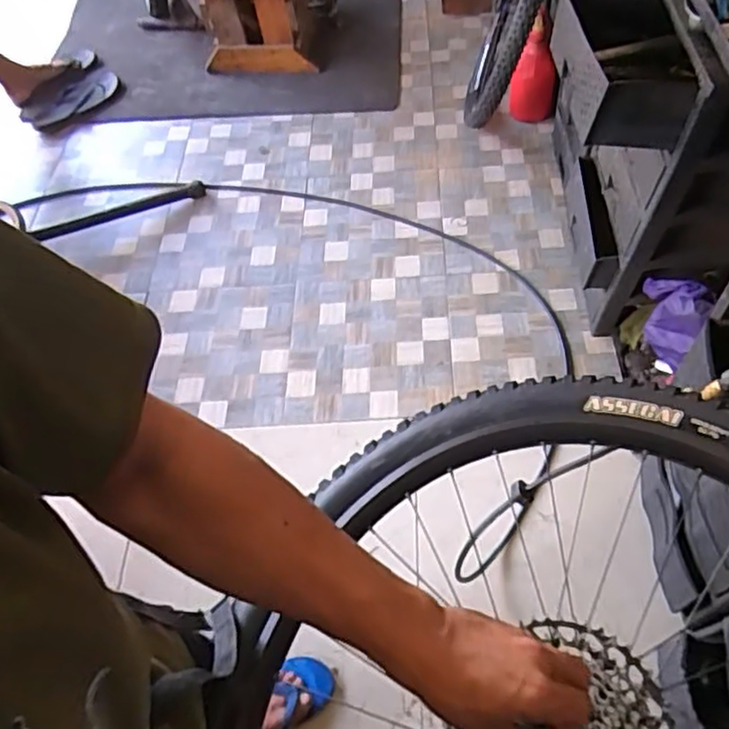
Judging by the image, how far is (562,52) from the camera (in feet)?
3.41

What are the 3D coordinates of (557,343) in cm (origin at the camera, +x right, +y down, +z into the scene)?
(46.9, -5.7, 150.0)

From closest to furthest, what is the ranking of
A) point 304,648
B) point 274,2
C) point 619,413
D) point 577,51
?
1. point 619,413
2. point 577,51
3. point 304,648
4. point 274,2

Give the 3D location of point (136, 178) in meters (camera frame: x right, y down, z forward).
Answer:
(-0.707, -0.600, 2.031)

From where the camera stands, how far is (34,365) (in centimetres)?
29.9

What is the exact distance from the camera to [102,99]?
6.849 feet

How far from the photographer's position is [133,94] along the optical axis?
6.787 feet

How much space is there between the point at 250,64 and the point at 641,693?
199.4 cm

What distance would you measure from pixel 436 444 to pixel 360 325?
2.862 feet

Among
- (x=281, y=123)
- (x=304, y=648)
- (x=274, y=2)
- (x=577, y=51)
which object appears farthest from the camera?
(x=281, y=123)

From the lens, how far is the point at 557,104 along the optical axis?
1.70 meters

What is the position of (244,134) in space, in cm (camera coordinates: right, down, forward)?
(-37.6, -74.0, 199.5)

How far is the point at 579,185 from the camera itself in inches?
57.76

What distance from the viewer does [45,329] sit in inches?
12.15

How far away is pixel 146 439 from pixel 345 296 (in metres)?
1.30

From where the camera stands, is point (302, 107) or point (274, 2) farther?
point (302, 107)

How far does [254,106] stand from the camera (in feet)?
6.68

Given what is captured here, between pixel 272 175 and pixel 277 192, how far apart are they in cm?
7.9

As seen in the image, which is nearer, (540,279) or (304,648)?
(304,648)

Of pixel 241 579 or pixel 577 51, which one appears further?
pixel 577 51

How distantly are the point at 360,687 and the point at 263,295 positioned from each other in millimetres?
917

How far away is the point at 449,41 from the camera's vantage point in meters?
2.06

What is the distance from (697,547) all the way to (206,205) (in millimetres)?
1500
